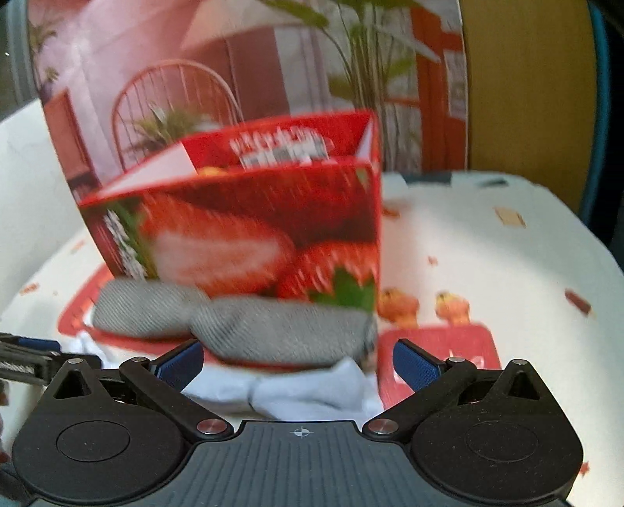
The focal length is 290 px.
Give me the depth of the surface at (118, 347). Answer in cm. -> 25.8 centimeters
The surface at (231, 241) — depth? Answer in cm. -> 22.7 centimeters
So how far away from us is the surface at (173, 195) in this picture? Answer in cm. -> 21.3 centimeters
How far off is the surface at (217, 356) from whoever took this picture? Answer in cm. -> 22.7 centimeters
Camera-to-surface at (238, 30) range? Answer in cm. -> 46.6 centimeters
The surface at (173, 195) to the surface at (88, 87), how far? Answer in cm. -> 80.0 centimeters
